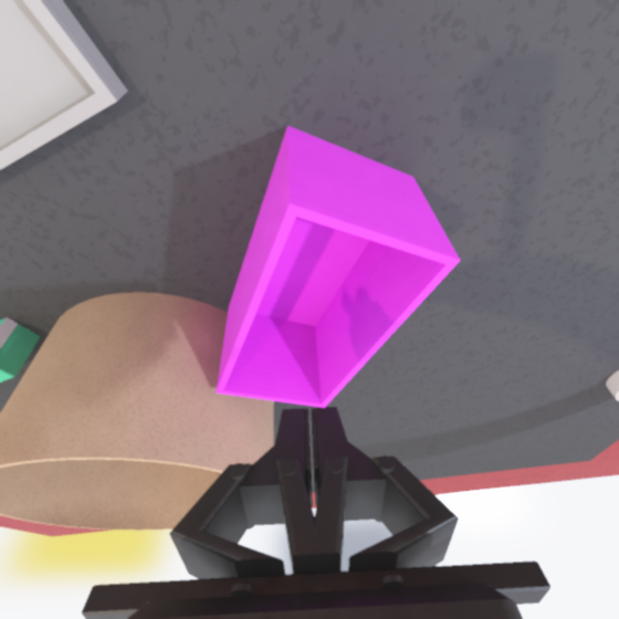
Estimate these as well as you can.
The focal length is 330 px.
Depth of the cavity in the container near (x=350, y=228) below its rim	7.2 centimetres
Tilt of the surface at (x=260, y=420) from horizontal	90 degrees
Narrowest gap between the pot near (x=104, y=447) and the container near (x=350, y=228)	0.5 centimetres
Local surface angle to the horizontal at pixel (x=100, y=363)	90 degrees
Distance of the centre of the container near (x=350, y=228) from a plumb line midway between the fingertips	2.0 centimetres
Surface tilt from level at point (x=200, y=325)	90 degrees
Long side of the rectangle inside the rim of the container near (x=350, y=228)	13.7 centimetres
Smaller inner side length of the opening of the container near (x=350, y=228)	7.0 centimetres
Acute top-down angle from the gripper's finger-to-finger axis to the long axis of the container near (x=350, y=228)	67 degrees
